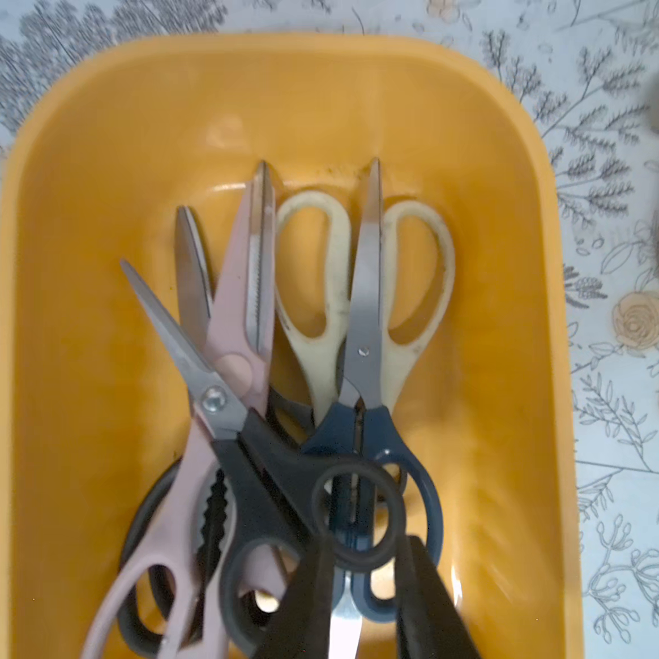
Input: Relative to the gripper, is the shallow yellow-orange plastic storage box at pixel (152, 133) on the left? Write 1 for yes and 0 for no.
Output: 1
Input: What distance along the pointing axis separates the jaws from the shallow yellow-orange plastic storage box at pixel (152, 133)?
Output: approx. 8.5 cm
